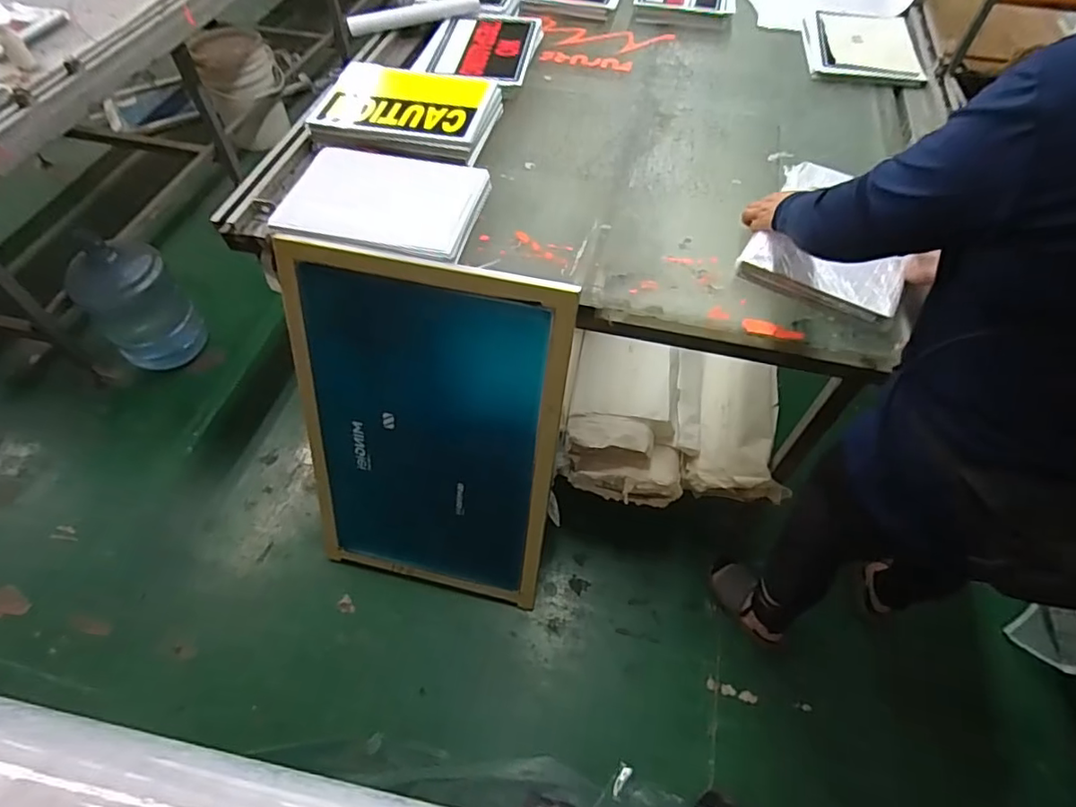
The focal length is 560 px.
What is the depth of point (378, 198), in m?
1.08
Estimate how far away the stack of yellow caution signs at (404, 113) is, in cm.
125.0
